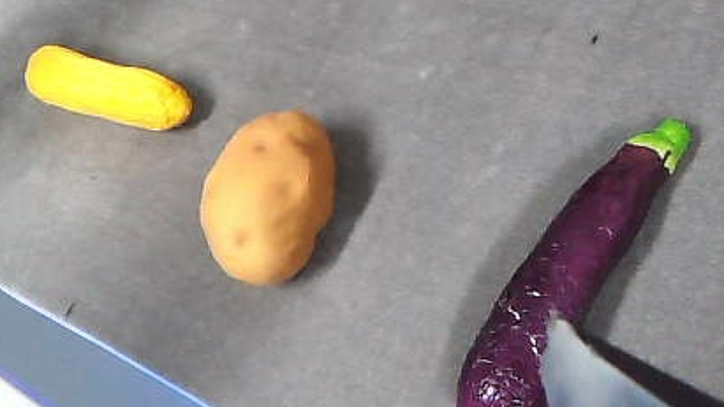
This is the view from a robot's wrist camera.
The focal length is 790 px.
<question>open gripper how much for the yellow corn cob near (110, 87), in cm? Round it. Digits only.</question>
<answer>3</answer>
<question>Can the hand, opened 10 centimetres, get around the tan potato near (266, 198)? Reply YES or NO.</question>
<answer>YES</answer>
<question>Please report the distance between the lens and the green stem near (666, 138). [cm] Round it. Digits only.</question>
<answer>35</answer>
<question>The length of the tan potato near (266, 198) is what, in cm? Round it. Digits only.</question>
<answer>9</answer>
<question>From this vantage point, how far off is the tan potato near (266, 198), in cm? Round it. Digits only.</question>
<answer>38</answer>
